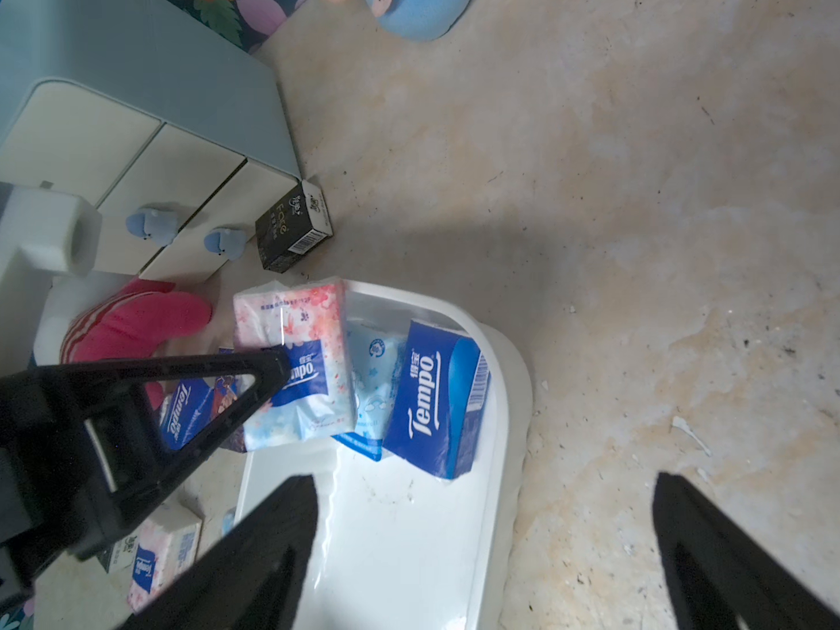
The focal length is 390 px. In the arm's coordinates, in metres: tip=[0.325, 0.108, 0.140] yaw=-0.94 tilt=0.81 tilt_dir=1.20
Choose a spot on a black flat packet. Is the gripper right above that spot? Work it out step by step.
Black flat packet: pixel (294, 233)
Spot straight below the gripper: (591, 424)
Gap right in the image ≈ -0.220 m
Gap up in the image ≈ 0.123 m
Image right, in the arm's axes = (cos(yaw), sin(yaw)) = (cos(-0.94), sin(-0.94)) = (0.590, -0.808)
Image up, in the arm's axes = (-sin(yaw), cos(yaw)) = (0.808, 0.590)
Move = gap right × image right + gap up × image up = -0.220 × (0.590, -0.808) + 0.123 × (0.808, 0.590) = (-0.030, 0.250) m
Target = tip + move = (0.325, 0.108) + (-0.030, 0.250) = (0.295, 0.358) m
Length of the move = √((-0.030)² + 0.250²) = 0.252 m
Lined up (within 0.02 m)? 0.252 ≥ 0.02, so no
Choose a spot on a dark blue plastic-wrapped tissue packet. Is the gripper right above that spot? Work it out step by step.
Dark blue plastic-wrapped tissue packet: pixel (436, 401)
Spot straight below the gripper: (591, 424)
Gap right in the image ≈ -0.068 m
Gap up in the image ≈ 0.012 m
Image right, in the arm's axes = (cos(yaw), sin(yaw)) = (cos(-0.94), sin(-0.94)) = (0.590, -0.808)
Image up, in the arm's axes = (-sin(yaw), cos(yaw)) = (0.808, 0.590)
Move = gap right × image right + gap up × image up = -0.068 × (0.590, -0.808) + 0.012 × (0.808, 0.590) = (-0.030, 0.062) m
Target = tip + move = (0.325, 0.108) + (-0.030, 0.062) = (0.295, 0.170) m
Length of the move = √((-0.030)² + 0.062²) = 0.069 m
Lined up (within 0.02 m)? 0.069 ≥ 0.02, so no
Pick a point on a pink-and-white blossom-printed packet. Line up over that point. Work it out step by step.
Pink-and-white blossom-printed packet: pixel (298, 323)
Spot straight below the gripper: (591, 424)
Gap right in the image ≈ -0.118 m
Gap up in the image ≈ 0.047 m
Image right, in the arm's axes = (cos(yaw), sin(yaw)) = (cos(-0.94), sin(-0.94)) = (0.590, -0.808)
Image up, in the arm's axes = (-sin(yaw), cos(yaw)) = (0.808, 0.590)
Move = gap right × image right + gap up × image up = -0.118 × (0.590, -0.808) + 0.047 × (0.808, 0.590) = (-0.032, 0.123) m
Target = tip + move = (0.325, 0.108) + (-0.032, 0.123) = (0.293, 0.231) m
Length of the move = √((-0.032)² + 0.123²) = 0.127 m
Lined up before the move (within 0.02 m)? 0.127 ≥ 0.02, so no
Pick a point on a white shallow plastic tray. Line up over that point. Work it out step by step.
White shallow plastic tray: pixel (411, 537)
Spot straight below the gripper: (591, 424)
Gap right in the image ≈ -0.116 m
Gap up in the image ≈ -0.074 m
Image right, in the arm's axes = (cos(yaw), sin(yaw)) = (cos(-0.94), sin(-0.94)) = (0.590, -0.808)
Image up, in the arm's axes = (-sin(yaw), cos(yaw)) = (0.808, 0.590)
Move = gap right × image right + gap up × image up = -0.116 × (0.590, -0.808) + (-0.074) × (0.808, 0.590) = (-0.128, 0.050) m
Target = tip + move = (0.325, 0.108) + (-0.128, 0.050) = (0.197, 0.158) m
Length of the move = √((-0.128)² + 0.050²) = 0.137 m
Lined up before the move (within 0.02 m)? 0.137 ≥ 0.02, so no
